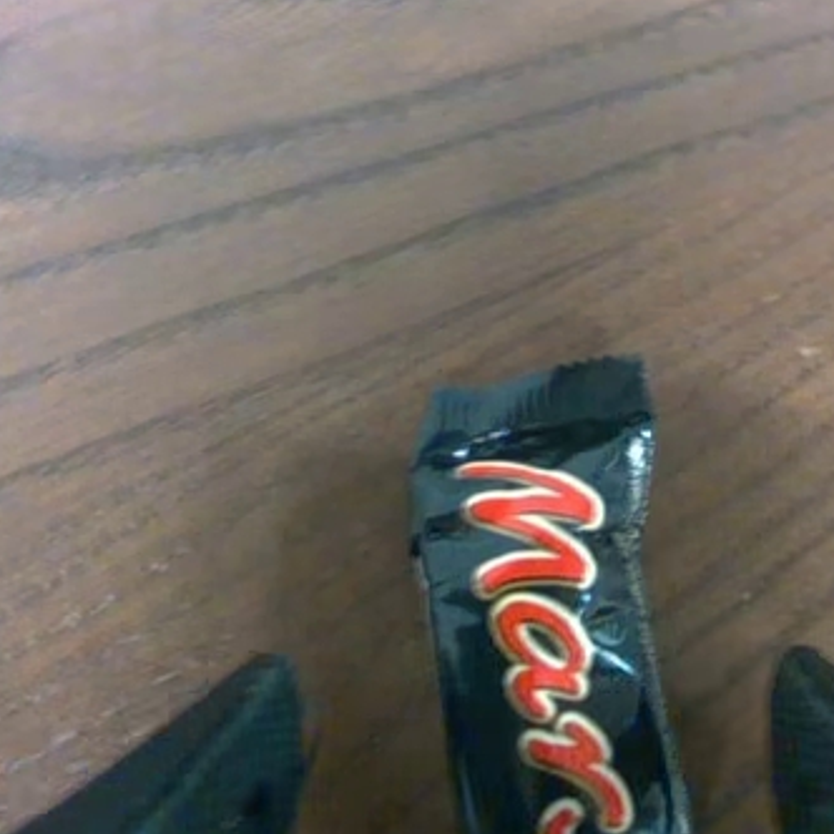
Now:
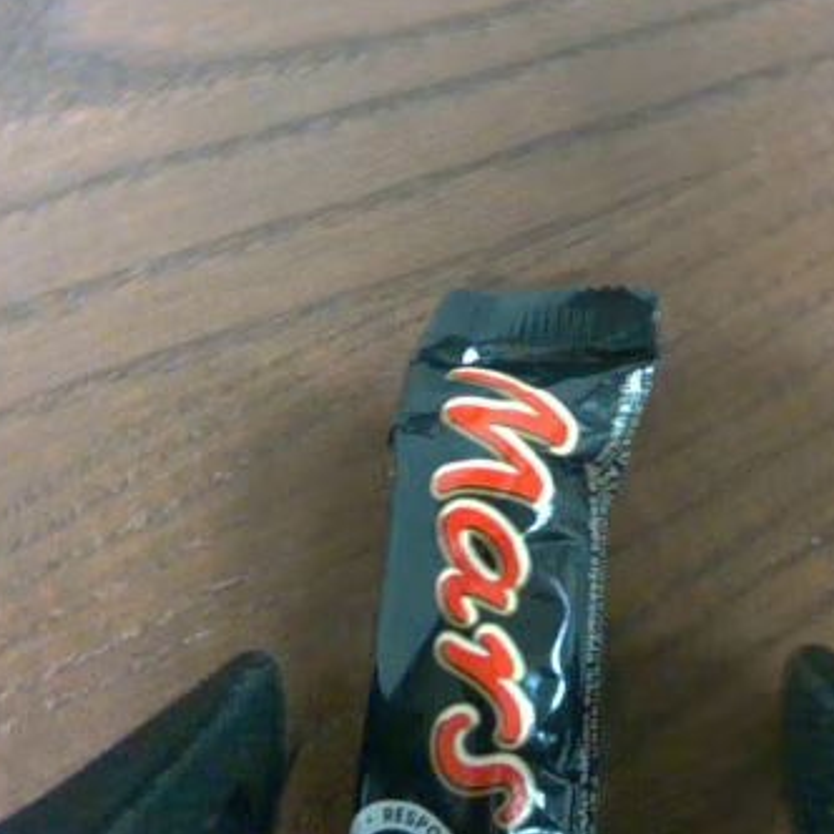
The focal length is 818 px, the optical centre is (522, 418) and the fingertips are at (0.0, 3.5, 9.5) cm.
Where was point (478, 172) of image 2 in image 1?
[401, 253]
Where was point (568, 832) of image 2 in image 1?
out of view
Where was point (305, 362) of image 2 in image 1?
[237, 448]
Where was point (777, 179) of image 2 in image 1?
[689, 250]
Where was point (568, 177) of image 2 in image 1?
[489, 254]
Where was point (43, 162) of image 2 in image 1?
out of view
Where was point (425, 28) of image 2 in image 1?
[347, 114]
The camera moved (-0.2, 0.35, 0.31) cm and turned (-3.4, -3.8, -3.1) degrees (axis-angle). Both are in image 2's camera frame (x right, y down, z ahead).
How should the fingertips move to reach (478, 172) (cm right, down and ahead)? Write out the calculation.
Match in image 1: (401, 253)
Lens distortion: small, but the point shifts too little to triangulate reliably
Estimated depth ~ 13.0 cm
Right of the camera = (x - centre x) * depth / focal length = (478 - 522) * 13.0 / 818 = -0.7 cm
Down from the camera = (y - centre y) * depth / focal length = (172 - 418) * 13.0 / 818 = -3.9 cm
From the fingertips = (right, down, depth) - fingertips = (-0.7, -3.9, 13.0) - (0.0, 3.5, 9.5) = (-0.7, -7.4, 3.5) cm
Between the fingers? no
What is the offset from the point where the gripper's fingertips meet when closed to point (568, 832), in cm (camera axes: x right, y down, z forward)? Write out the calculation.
Match in image 1: out of view, so can't triangulate
Estimated depth ~ 7.9 cm
Right of the camera = (x - centre x) * depth / focal length = (568 - 522) * 7.9 / 818 = 0.4 cm
Down from the camera = (y - centre y) * depth / focal length = (832 - 418) * 7.9 / 818 = 4.0 cm
From the fingertips = (right, down, depth) - fingertips = (0.4, 4.0, 7.9) - (0.0, 3.5, 9.5) = (0.4, 0.5, -1.6) cm
Between the fingers? yes
